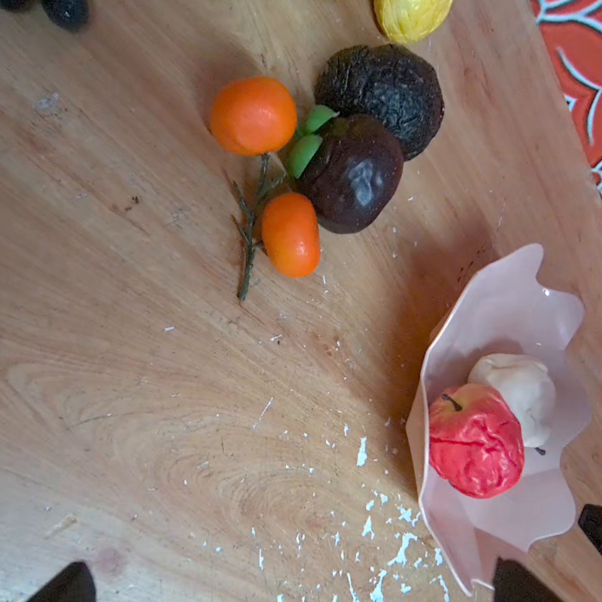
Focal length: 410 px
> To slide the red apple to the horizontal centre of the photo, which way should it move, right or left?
Left.
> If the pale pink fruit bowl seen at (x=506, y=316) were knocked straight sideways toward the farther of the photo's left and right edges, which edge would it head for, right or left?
Left.
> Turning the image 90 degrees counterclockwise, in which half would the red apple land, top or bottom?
Top.
